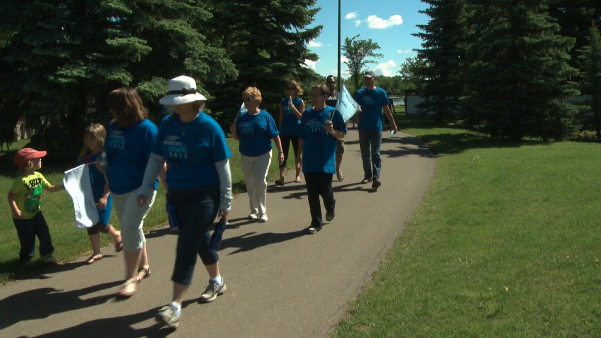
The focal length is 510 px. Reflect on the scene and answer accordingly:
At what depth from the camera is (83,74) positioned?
35.5ft

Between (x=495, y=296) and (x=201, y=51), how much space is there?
10.8 meters

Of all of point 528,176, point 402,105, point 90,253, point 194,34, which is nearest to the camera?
point 90,253

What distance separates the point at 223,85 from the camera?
21.9 meters

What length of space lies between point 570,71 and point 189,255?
662 inches

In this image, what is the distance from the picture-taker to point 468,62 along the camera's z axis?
927 inches

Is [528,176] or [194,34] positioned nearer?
[528,176]

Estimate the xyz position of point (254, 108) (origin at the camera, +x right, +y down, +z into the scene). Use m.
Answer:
(-0.63, -0.82, 6.96)

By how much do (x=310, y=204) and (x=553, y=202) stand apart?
3559 mm

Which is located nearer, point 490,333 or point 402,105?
point 490,333

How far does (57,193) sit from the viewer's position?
9.32m

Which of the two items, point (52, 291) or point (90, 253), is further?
point (90, 253)

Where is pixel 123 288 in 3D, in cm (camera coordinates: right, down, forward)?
(-157, 106, 452)

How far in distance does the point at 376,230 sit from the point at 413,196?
2.25m

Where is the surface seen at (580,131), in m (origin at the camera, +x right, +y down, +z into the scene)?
(11.18, -1.50, 20.36)

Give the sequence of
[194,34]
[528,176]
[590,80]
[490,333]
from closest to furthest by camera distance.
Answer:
[490,333], [528,176], [194,34], [590,80]

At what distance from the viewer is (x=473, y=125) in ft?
60.7

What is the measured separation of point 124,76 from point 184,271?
27.6ft

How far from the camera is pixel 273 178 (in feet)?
35.5

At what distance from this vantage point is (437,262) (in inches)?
201

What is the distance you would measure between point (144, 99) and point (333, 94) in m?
4.81

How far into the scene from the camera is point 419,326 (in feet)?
12.3

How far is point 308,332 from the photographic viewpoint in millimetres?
3883
